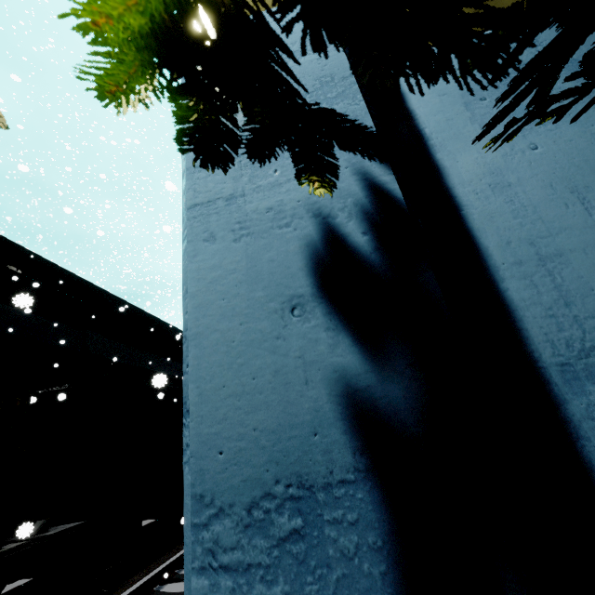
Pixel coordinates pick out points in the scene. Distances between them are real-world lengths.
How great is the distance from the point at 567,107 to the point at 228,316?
1.53m

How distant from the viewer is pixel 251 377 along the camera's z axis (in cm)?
100

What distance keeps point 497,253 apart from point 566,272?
0.30 m

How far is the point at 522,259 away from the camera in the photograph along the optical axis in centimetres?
148

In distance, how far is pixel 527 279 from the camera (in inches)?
56.9

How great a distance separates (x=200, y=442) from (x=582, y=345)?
1609 millimetres

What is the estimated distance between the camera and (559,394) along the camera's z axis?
1242mm

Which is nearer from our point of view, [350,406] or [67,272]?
[350,406]

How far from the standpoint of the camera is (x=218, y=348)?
1058 mm

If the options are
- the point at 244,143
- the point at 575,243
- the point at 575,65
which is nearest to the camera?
the point at 244,143

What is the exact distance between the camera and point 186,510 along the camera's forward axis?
91cm

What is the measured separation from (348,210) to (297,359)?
617 millimetres

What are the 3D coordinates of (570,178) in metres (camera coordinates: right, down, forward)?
(1.47, -0.64, 1.60)

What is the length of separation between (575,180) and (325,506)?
2.01 m

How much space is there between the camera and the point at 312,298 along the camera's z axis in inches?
41.9

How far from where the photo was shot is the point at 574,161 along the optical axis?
5.38 ft

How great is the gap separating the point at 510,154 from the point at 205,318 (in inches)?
75.9

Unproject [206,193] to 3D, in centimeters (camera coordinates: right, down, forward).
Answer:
(-41, -47, 136)

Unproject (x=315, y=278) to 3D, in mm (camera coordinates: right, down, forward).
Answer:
(67, -70, 1094)

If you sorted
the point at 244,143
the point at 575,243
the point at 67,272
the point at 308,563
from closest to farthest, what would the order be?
the point at 244,143, the point at 308,563, the point at 575,243, the point at 67,272

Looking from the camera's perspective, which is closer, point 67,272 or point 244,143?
point 244,143

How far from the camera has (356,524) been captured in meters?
0.79
